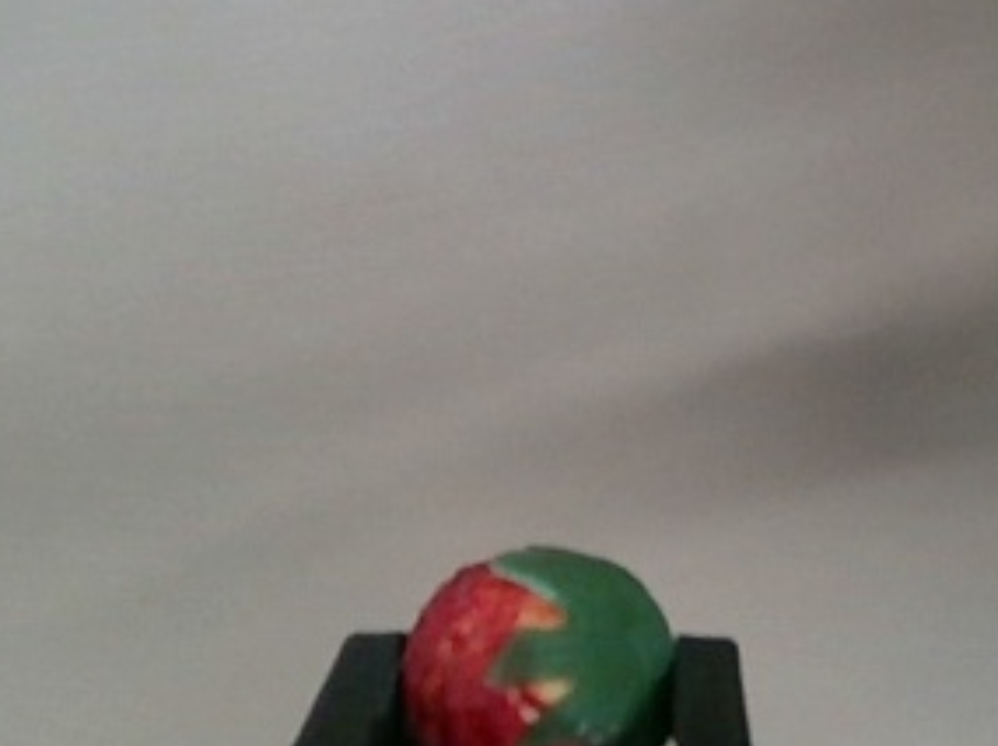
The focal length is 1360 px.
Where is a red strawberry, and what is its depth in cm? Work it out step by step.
Pixel: (537, 663)
Edges: (404, 698), (667, 698)
Apparent span = 667 - 404 = 263 px
Physical span ~ 2.8 cm
Depth = focal length * physical span / apparent span = 1360 * 2.8 / 263 = 14.5 cm
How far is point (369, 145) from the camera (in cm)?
25.1
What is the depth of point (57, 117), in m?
0.257
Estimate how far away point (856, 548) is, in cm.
26.3
